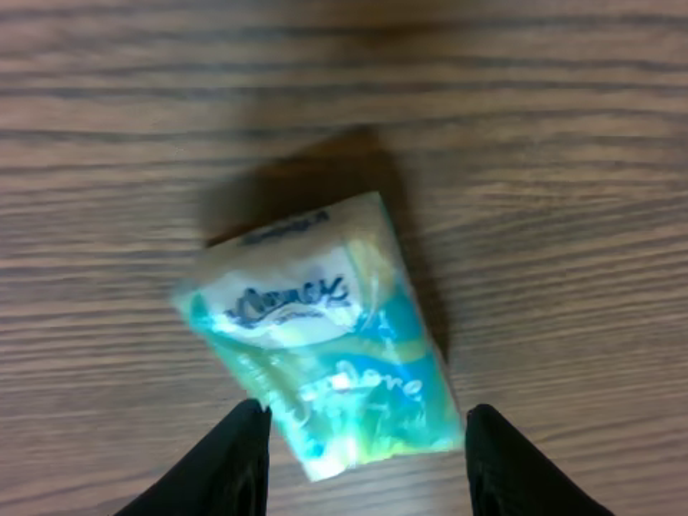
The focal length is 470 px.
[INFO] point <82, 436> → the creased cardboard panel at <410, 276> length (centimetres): Not in view.
[INFO] pixel of the small teal-and-white plastic packet: <328, 337>
